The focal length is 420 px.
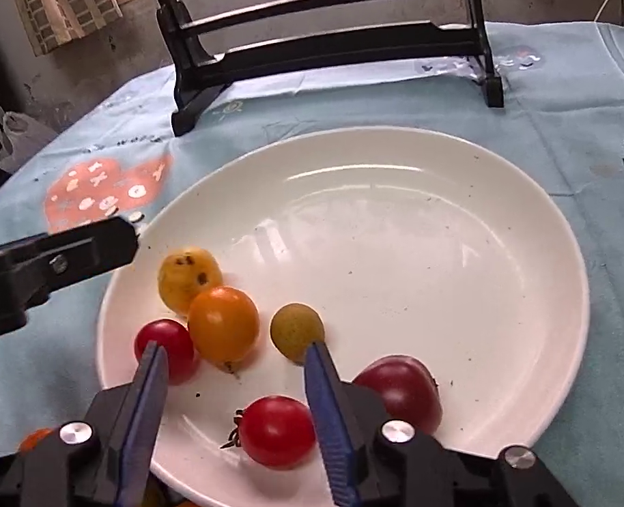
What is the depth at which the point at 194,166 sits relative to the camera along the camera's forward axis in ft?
1.205

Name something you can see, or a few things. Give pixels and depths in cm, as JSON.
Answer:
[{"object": "white plate", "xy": [450, 184], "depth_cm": 26.2}, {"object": "orange tomato", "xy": [222, 324], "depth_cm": 19.1}, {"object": "yellow fruit", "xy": [188, 276], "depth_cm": 21.9}, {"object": "stemmed red tomato", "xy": [277, 431], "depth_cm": 15.2}]

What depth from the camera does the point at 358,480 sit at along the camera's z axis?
0.073 meters

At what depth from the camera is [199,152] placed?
15.16 inches

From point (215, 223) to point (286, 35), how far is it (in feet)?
3.018

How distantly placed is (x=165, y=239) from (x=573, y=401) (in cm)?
25.5

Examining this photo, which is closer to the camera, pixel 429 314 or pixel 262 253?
pixel 429 314

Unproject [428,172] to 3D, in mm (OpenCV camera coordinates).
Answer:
(79, -53, 271)

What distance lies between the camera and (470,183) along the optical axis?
25.3 cm

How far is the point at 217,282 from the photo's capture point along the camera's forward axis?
0.743ft

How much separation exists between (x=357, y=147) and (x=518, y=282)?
0.485 feet

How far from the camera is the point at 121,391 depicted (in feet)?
0.299

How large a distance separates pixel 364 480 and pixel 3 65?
1790mm

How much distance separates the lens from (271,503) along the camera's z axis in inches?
5.33

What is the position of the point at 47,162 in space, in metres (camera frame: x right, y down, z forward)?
(-0.348, -0.124, 0.470)

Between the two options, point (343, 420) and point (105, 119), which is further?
point (105, 119)

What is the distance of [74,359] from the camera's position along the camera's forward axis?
9.14 inches

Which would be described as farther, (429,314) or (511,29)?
(511,29)
